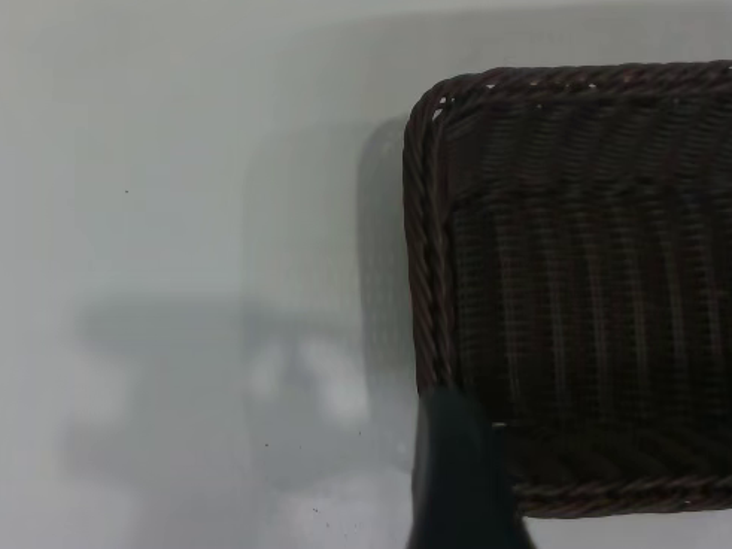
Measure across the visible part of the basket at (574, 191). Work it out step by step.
Physical span: about 19.3 cm
Edge pixels: (573, 67), (573, 516)
Span in the image = 516 - 67 = 449 px
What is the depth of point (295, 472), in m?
0.492
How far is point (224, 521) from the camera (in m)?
0.486
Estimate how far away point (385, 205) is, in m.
0.518
